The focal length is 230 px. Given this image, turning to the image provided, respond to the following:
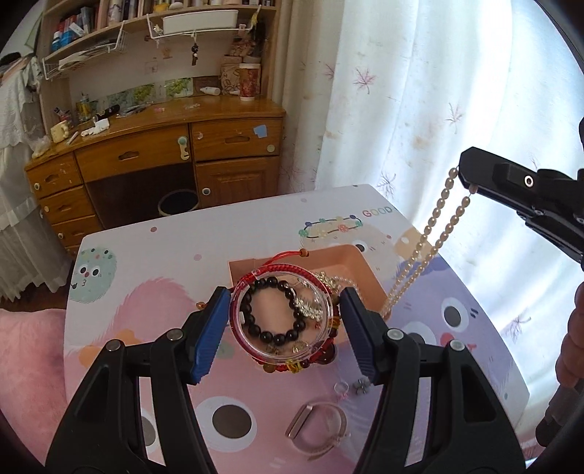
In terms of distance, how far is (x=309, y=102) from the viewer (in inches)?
23.20

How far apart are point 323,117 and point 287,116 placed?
0.272 metres

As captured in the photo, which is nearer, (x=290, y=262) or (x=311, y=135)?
(x=290, y=262)

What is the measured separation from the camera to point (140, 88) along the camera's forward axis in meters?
0.864

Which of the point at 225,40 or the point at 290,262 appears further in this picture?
the point at 225,40

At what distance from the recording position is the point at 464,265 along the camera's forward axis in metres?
0.323

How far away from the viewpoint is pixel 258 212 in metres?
0.416

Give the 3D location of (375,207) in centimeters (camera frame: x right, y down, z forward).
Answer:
(19.6, -4.8, 46.8)

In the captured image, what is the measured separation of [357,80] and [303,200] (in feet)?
1.018

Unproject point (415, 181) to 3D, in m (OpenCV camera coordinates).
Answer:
(0.264, -0.097, 0.400)

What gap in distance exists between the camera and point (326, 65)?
1.573ft

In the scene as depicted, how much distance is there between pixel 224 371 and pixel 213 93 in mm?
1184

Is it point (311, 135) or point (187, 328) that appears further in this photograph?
point (311, 135)

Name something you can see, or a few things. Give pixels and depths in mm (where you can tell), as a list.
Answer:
- black bead bracelet (272, 308)
- curtain (420, 91): 301 mm
- pearl necklace (439, 244)
- grey earring (361, 387): 204 mm
- small ring (341, 388)
- peach tray (360, 262): 301 mm

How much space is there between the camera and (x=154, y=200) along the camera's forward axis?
105.2 centimetres

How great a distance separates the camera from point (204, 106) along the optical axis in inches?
30.30

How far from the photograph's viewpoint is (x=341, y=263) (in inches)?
13.14

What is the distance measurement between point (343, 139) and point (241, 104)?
52.8 cm
